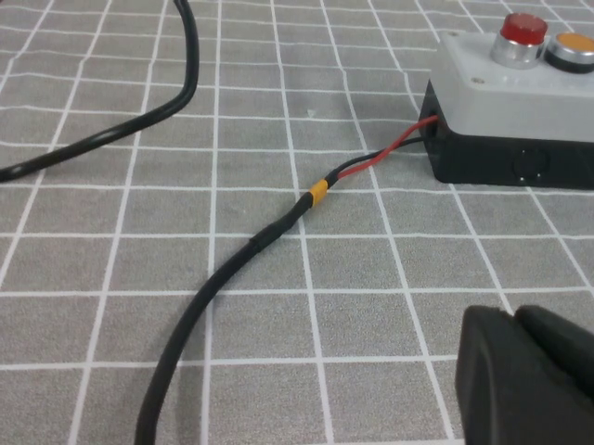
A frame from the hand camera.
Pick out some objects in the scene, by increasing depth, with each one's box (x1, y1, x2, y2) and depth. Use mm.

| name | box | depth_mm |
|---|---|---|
| black cable | [135, 150, 382, 445] | 214 |
| black cable | [0, 0, 200, 183] | 298 |

